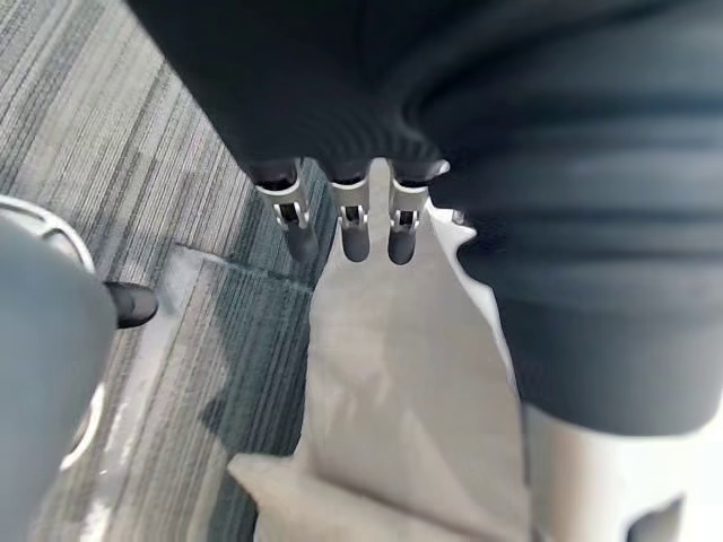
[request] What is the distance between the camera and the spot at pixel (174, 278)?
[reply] 52.1 centimeters
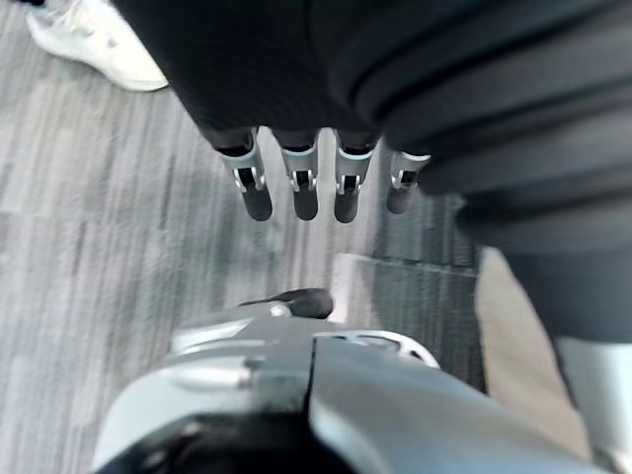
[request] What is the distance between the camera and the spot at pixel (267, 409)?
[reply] 8.4 centimeters
